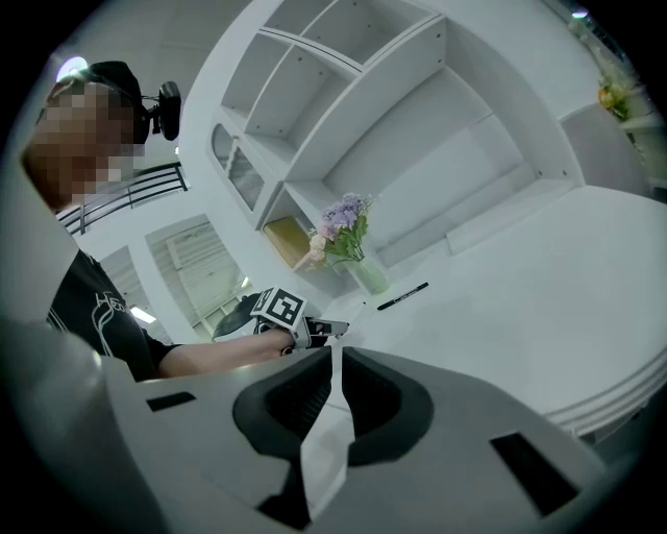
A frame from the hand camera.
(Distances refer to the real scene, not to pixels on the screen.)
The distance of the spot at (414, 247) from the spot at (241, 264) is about 65.3 in.
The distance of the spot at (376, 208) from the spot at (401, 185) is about 5.6 in.
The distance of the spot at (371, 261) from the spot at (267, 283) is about 48.4 in.
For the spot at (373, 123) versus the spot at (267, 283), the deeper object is the spot at (267, 283).
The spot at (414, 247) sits 24.2 in from the camera.
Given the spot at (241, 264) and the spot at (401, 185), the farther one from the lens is the spot at (241, 264).
